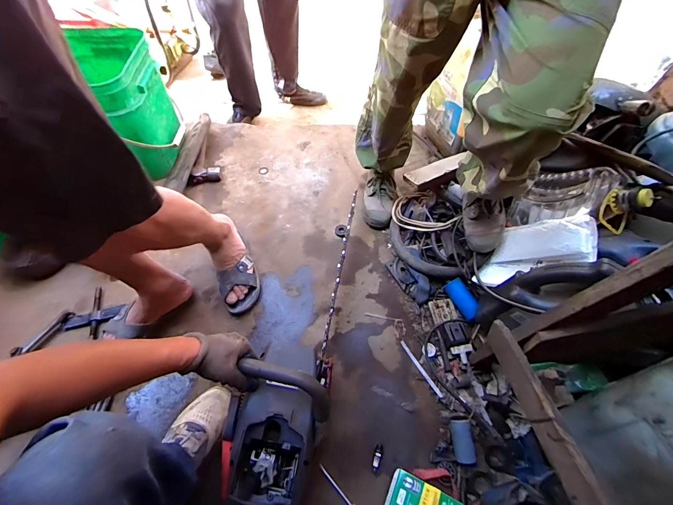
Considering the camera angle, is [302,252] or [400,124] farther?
[302,252]

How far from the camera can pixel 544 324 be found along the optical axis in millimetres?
483

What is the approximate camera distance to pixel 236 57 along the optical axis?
1.074 metres

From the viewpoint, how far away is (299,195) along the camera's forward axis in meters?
1.009

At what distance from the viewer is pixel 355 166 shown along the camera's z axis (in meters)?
1.085

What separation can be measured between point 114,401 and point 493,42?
3.037 feet

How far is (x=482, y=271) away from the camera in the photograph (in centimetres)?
77.9

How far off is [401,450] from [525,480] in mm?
204

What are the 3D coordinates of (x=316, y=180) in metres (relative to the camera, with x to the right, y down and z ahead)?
(-0.064, -0.229, 1.048)

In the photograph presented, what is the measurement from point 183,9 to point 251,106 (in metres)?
0.762

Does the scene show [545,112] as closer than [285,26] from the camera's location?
Yes

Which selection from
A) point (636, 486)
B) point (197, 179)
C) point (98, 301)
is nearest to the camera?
point (636, 486)

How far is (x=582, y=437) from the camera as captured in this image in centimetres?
49.3

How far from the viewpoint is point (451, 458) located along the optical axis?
59.2 cm

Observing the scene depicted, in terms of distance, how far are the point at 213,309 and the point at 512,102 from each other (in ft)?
2.374

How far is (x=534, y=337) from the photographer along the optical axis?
1.647 ft

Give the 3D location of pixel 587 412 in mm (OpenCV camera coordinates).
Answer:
(371, 236, 485)

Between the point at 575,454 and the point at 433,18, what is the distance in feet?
2.031

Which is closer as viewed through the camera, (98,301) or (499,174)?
(499,174)

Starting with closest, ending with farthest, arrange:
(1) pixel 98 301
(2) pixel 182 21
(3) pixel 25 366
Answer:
1. (3) pixel 25 366
2. (1) pixel 98 301
3. (2) pixel 182 21

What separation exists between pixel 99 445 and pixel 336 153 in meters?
1.006

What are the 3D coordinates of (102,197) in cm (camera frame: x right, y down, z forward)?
(-26.4, -6.2, 37.0)

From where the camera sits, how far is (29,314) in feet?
2.507
